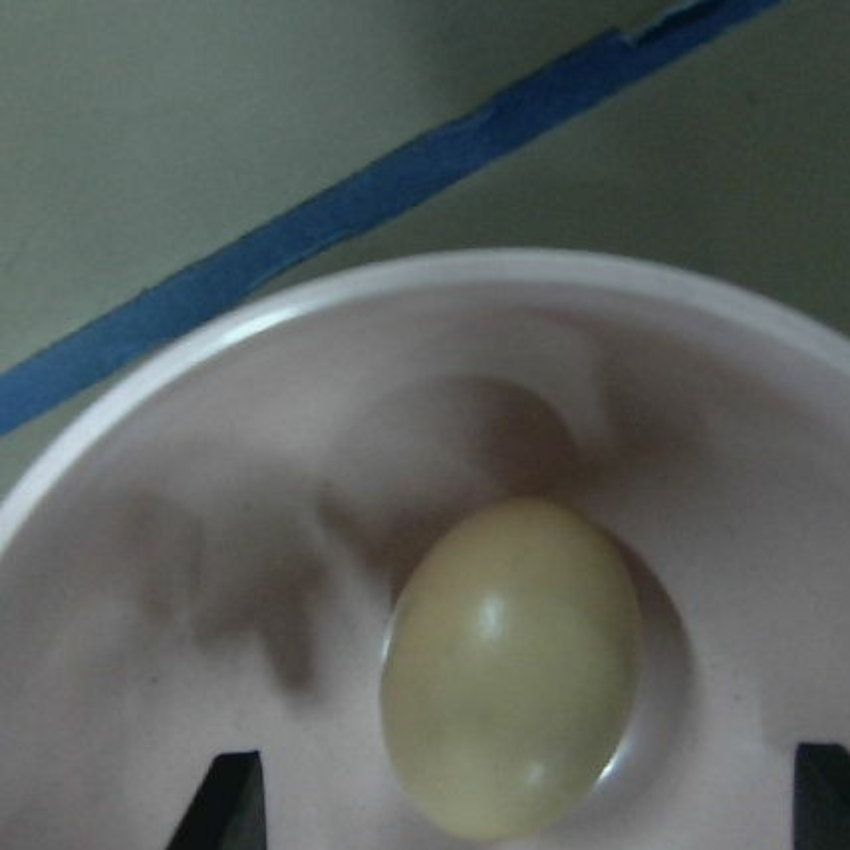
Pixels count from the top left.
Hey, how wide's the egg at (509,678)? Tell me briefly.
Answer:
Around 42 millimeters, I'd say.
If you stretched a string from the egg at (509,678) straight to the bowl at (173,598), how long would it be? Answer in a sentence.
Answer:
I'd say 59 millimeters.
